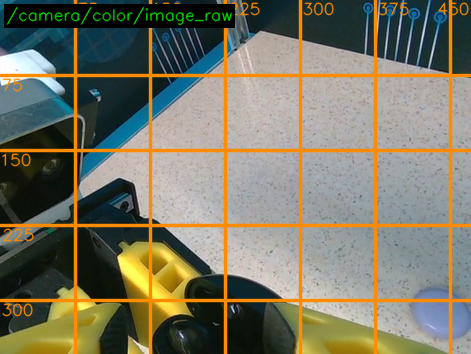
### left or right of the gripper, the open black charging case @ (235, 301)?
right

